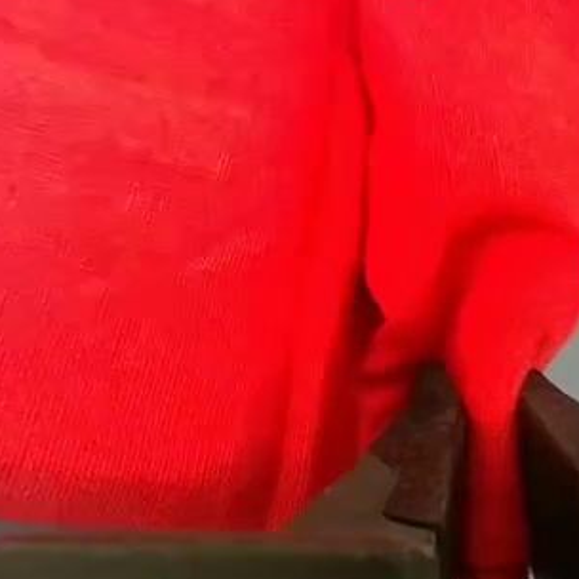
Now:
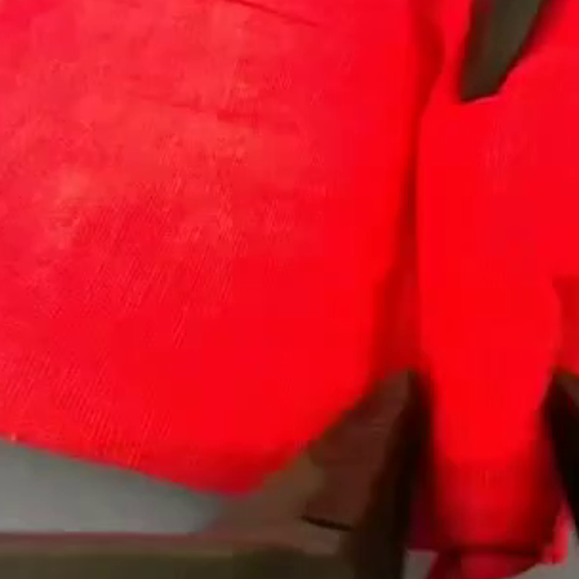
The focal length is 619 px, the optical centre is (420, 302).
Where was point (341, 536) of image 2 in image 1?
on the gripper
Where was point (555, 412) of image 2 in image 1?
on the gripper
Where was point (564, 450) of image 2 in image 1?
on the gripper
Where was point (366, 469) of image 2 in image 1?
on the gripper
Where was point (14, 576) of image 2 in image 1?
on the gripper
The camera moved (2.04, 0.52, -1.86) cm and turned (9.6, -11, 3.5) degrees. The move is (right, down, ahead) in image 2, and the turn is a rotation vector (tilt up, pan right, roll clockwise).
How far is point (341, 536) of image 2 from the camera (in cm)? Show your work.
Match in image 1: it moves with the camera, so can't triangulate
Estimated depth ≈ 5.7 cm
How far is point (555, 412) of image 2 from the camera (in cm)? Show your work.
Match in image 1: it moves with the camera, so can't triangulate
Estimated depth ≈ 10.0 cm
